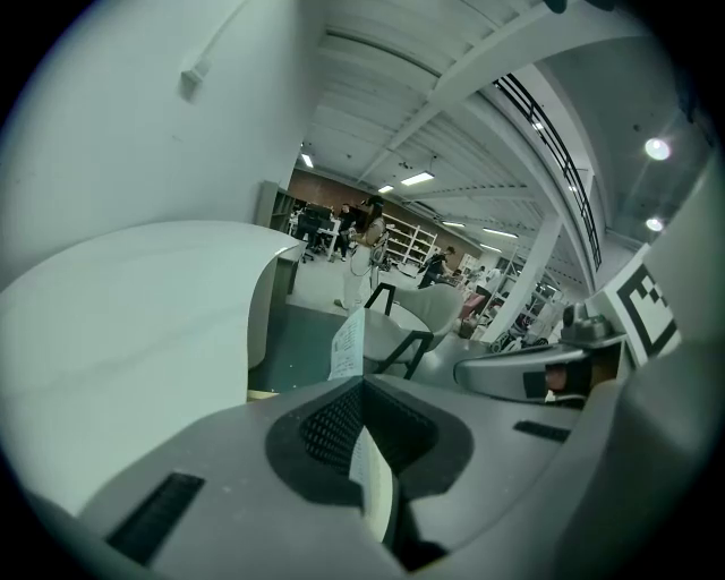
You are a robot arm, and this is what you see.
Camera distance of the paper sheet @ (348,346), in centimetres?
13.4 centimetres.
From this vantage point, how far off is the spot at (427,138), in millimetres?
2028 millimetres.
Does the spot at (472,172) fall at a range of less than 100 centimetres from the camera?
Nope.
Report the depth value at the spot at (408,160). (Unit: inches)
116.9 inches.
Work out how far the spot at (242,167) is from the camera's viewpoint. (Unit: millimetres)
823 millimetres.
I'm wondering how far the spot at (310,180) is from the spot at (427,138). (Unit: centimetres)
381.7 centimetres.
